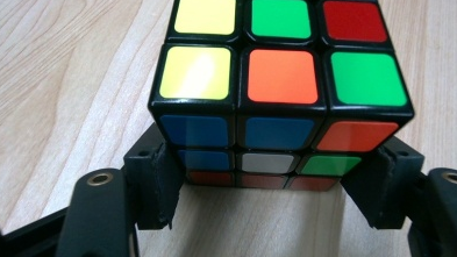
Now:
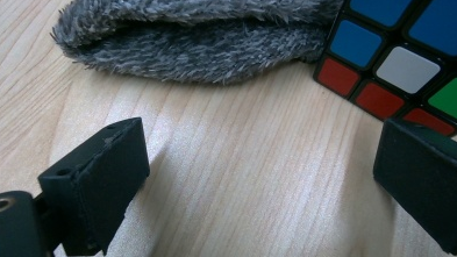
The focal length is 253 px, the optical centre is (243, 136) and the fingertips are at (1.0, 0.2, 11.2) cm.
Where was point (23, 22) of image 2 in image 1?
[28, 2]
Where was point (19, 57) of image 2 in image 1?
[25, 29]
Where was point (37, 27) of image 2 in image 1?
[41, 6]
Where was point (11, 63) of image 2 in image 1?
[18, 34]
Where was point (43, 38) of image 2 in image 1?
[47, 15]
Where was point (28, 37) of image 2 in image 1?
[33, 14]
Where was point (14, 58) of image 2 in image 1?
[21, 30]
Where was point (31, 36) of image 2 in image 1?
[36, 13]
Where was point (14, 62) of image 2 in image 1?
[21, 33]
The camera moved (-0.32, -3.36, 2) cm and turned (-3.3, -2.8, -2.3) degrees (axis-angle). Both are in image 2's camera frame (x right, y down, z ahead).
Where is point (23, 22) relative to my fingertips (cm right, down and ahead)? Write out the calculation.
In image 1: (28, 2)
Lens distortion: small
Corrected for the turn = (28, 2) rotated by (3.3, 2.8, 2.3) degrees = (48, -20)
Shift in y = -20 − 22 = -42 px
Pixels from centre = -20 − 136 = -156 px
Depth = (focal length × move down − pixels from centre × move ahead) ÷ shift = (253 × (-3.36) − (-156) × 2) ÷ (-42) = (-850.08 − (-312)) ÷ (-42) = -538.08 ÷ (-42) = 12.8 cm
Right of the camera = (x − centre x) × depth ÷ focal length = (23 − 243) × 12.8 ÷ 253 = -11.1 cm
Down from the camera = (y − centre y) × depth ÷ focal length = (22 − 136) × 12.8 ÷ 253 = -5.8 cm
Offset = (right, down, depth) − fingertips = (-11.1, -5.8, 12.8) − (1.0, 0.2, 11.2) = (-12.1, -6.0, 1.6) cm
Between the fingers? no
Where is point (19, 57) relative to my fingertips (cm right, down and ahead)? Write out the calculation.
In image 1: (25, 29)
Lens distortion: small
Corrected for the turn = (25, 29) rotated by (3.3, 2.8, 2.3) degrees = (45, 8)
Shift in y = 8 − 57 = -49 px
Pixels from centre = 8 − 136 = -128 px
Depth = (focal length × move down − pixels from centre × move ahead) ÷ shift = (253 × (-3.36) − (-128) × 2) ÷ (-49) = (-850.08 − (-256)) ÷ (-49) = -594.08 ÷ (-49) = 12.1 cm
Right of the camera = (x − centre x) × depth ÷ focal length = (19 − 243) × 12.1 ÷ 253 = -10.7 cm
Down from the camera = (y − centre y) × depth ÷ focal length = (57 − 136) × 12.1 ÷ 253 = -3.8 cm
Offset = (right, down, depth) − fingertips = (-10.7, -3.8, 12.1) − (1.0, 0.2, 11.2) = (-11.7, -4.0, 0.9) cm
Between the fingers? no
